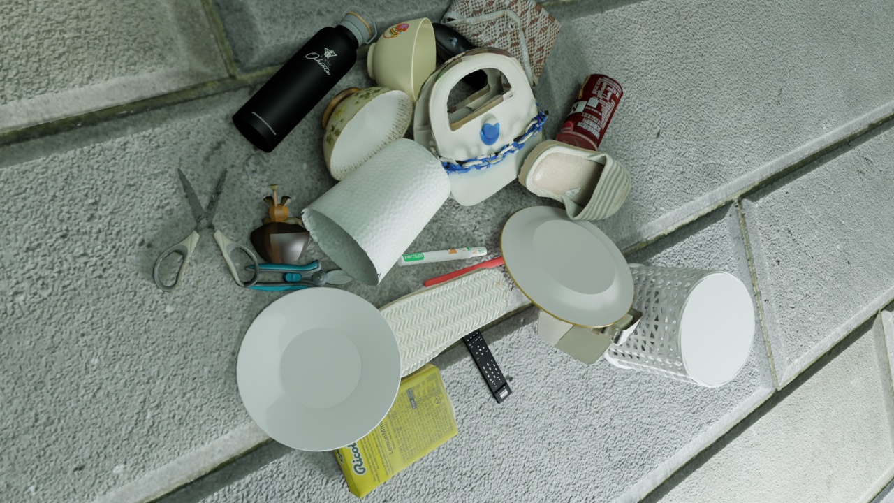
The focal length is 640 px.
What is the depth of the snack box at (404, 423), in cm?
90.4
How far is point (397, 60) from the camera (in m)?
0.829
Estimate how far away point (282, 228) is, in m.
0.774
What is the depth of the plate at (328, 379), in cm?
83.1
